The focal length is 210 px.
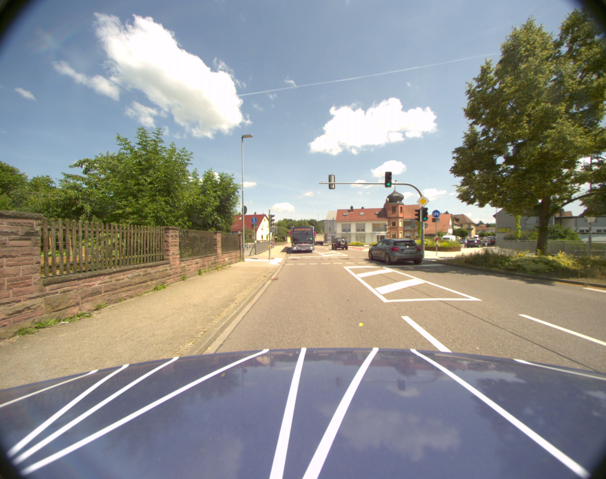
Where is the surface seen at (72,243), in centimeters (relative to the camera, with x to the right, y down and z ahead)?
(-438, 3, 402)

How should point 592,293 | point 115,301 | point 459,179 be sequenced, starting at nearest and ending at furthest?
point 115,301
point 592,293
point 459,179

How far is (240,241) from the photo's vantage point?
14044 mm

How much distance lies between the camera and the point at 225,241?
11.6m

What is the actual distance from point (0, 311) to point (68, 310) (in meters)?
0.85

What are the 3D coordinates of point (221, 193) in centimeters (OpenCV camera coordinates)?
(-428, -248, 1103)

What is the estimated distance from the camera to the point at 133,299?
520cm

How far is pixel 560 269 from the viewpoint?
25.4 ft

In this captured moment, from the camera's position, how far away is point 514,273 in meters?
8.45

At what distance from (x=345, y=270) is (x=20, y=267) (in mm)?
9960

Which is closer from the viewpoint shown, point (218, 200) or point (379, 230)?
point (218, 200)

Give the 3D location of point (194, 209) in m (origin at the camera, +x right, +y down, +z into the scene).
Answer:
(-5.10, -1.51, 9.89)

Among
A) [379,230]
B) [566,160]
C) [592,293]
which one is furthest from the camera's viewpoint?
[379,230]

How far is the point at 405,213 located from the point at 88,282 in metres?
58.6

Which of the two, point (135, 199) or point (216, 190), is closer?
point (135, 199)

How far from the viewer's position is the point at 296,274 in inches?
391

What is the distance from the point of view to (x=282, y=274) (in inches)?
396

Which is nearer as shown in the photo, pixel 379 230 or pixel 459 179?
pixel 459 179

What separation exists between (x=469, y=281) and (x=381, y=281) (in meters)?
3.12

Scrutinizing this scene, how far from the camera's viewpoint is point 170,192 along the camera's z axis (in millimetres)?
7054

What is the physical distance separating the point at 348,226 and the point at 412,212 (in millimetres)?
16784

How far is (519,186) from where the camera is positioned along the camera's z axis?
8.37m

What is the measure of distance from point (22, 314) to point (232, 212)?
394 inches
